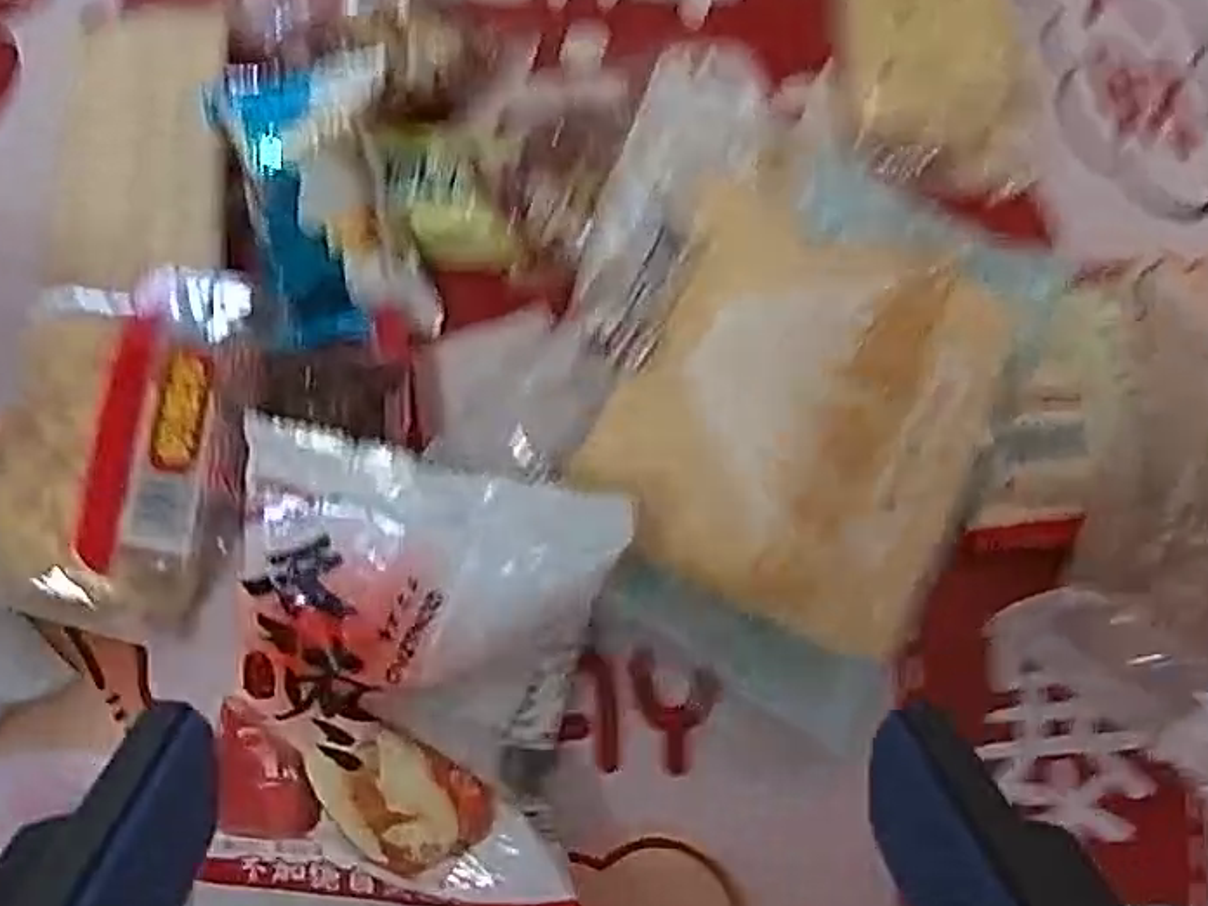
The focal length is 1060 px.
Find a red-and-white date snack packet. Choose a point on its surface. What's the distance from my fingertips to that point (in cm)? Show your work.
Where the fingertips would meet: at (553, 723), depth ≈ 12.9 cm
Red-and-white date snack packet: at (419, 604), depth ≈ 21.4 cm
Forward = object depth - fingertip depth = 21.4 - 12.9 = 8.5 cm
Right of the fingertips ≈ -2.7 cm
Down from the fingertips ≈ -0.1 cm
Distance = √(forward² + right² + down²) = √(8.5² + (-2.7)² + (-0.1)²) = 8.9 cm
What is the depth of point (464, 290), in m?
0.299
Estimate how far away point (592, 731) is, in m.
0.254
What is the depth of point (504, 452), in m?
0.266
